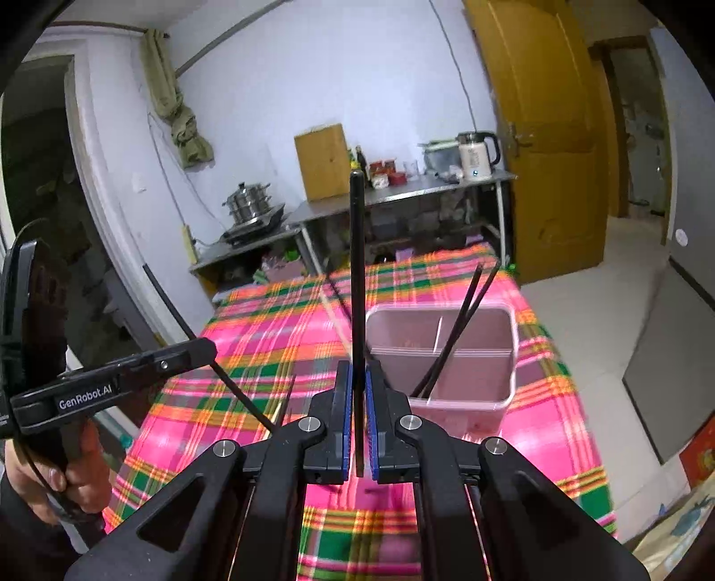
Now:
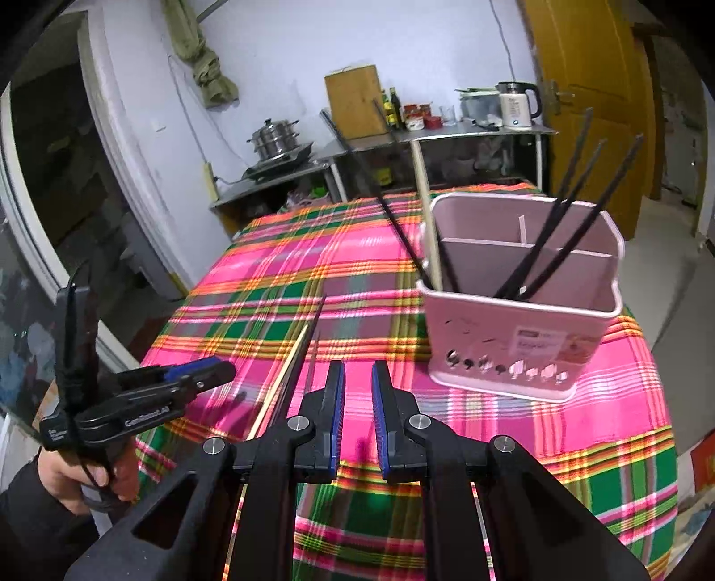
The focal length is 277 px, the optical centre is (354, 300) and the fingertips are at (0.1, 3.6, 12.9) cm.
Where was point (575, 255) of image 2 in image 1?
[477, 356]
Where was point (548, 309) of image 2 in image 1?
[446, 406]
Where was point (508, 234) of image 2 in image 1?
[426, 339]
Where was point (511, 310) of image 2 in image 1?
[418, 408]
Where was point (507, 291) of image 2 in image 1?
[421, 390]
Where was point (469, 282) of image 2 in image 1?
[396, 379]
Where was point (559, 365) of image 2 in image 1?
[472, 436]
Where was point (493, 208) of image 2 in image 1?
[415, 317]
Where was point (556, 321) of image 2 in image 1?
[458, 412]
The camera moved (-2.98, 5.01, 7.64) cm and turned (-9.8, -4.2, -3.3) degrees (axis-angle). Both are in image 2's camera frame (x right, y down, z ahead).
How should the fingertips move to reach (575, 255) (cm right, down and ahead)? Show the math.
In image 1: (477, 356)
Lens distortion: too large to triangulate
Depth by eye ≈ 14.5 cm
Right of the camera ≈ 15.5 cm
Down from the camera ≈ -3.1 cm
From the fingertips = (right, down, depth) − fingertips = (15.5, -3.1, 14.5) − (0.1, 3.6, 12.9) = (15.4, -6.7, 1.6) cm
Between the fingers? no
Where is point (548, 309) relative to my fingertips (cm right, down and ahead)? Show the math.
In image 1: (446, 406)
Lens distortion: too large to triangulate
Depth by eye ≈ 13.5 cm
Right of the camera ≈ 11.6 cm
Down from the camera ≈ 0.5 cm
From the fingertips = (right, down, depth) − fingertips = (11.6, 0.5, 13.5) − (0.1, 3.6, 12.9) = (11.5, -3.1, 0.6) cm
Between the fingers? no
